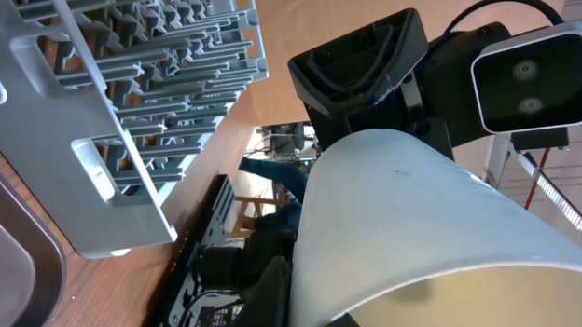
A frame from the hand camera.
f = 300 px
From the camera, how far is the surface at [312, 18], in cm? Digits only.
76.1
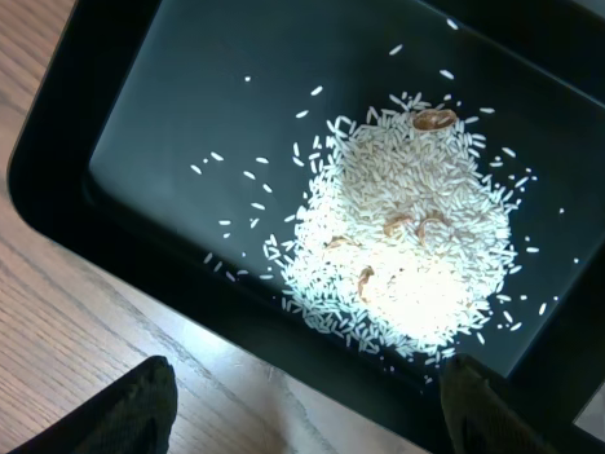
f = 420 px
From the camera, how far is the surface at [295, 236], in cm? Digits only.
21.7
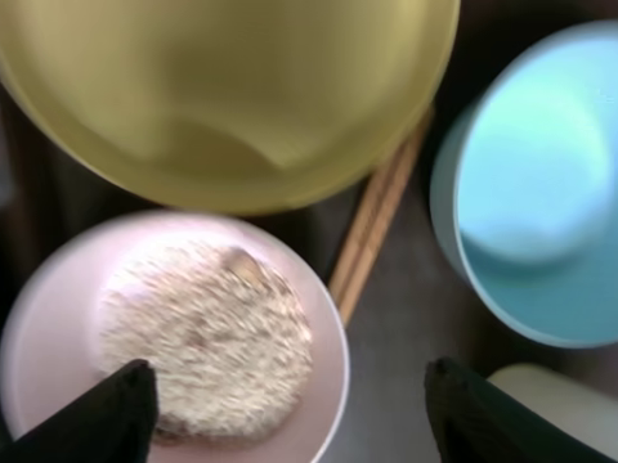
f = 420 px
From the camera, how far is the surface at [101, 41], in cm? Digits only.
16.9
